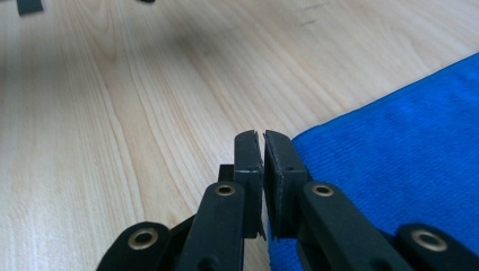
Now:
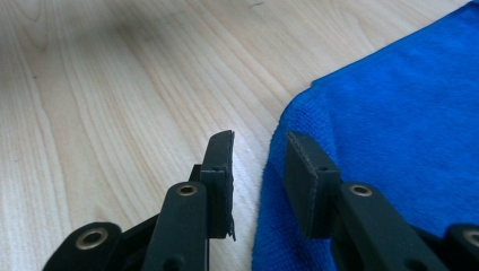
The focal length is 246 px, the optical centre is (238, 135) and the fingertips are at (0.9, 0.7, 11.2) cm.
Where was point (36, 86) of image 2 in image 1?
[108, 94]
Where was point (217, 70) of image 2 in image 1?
[274, 86]
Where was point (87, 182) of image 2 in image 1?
[159, 188]
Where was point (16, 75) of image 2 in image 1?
[90, 83]
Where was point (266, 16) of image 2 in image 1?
[318, 34]
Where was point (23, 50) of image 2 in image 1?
[95, 59]
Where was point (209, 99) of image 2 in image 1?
[269, 115]
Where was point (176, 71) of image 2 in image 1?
[236, 85]
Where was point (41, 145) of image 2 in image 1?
[115, 149]
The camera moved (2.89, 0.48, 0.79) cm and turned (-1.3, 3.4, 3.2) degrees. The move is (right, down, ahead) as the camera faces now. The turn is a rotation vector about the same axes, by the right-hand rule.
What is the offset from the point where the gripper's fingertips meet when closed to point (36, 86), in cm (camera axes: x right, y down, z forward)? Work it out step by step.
Match in image 1: (108, 94)
Lens distortion: small
Corrected for the turn = (108, 94) rotated by (1.3, -3.4, -3.2) degrees = (86, 95)
Parallax in x = 86 - 36 = 50 px
Pixels from centre = 86 - 238 = -152 px
Depth = (focal length * move right - pixels from centre * move ahead) / parallax = (246 * 2.89 - (-152) * 0.79) / 50 = (710.94 - (-120.08)) / 50 = 831.02 / 50 = 16.6 cm
Right of the camera ≈ -13.8 cm
Down from the camera ≈ -3.3 cm
From the fingertips = (right, down, depth) - fingertips = (-13.8, -3.3, 16.6) - (0.9, 0.7, 11.2) = (-14.7, -4.0, 5.4) cm
Would closing now pinch that exact spot? no
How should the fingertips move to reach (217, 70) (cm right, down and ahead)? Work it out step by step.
Match in image 1: (274, 86)
Lens distortion: small
Corrected for the turn = (274, 86) rotated by (1.3, -3.4, -3.2) degrees = (256, 79)
Parallax in x = 256 - 217 = 39 px
Pixels from centre = 256 - 238 = 18 px
Depth = (focal length * move right - pixels from centre * move ahead) / parallax = (246 * 2.89 - 18 * 0.79) / 39 = (710.94 - 14.22) / 39 = 696.72 / 39 = 17.9 cm
Right of the camera = (x - centre x) * depth / focal length = (217 - 238) * 17.9 / 246 = -1.5 cm
Down from the camera = (y - centre y) * depth / focal length = (70 - 135) * 17.9 / 246 = -4.7 cm
From the fingertips = (right, down, depth) - fingertips = (-1.5, -4.7, 17.9) - (0.9, 0.7, 11.2) = (-2.4, -5.4, 6.7) cm
Would closing now pinch that exact spot? no
